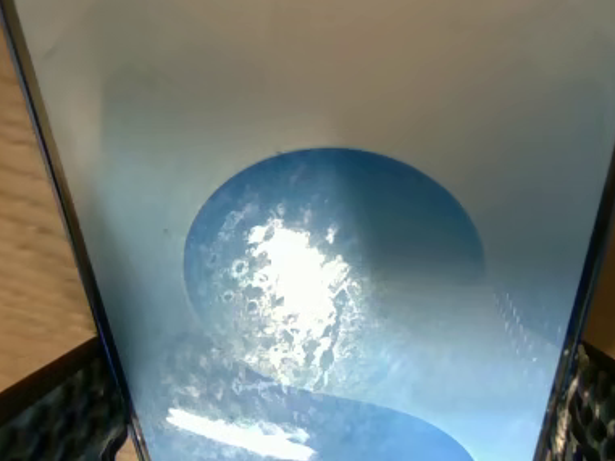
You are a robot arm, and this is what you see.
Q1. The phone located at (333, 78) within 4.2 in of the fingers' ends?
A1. Yep.

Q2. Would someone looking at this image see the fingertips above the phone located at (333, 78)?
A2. Nope.

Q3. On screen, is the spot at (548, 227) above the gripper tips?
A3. Yep.

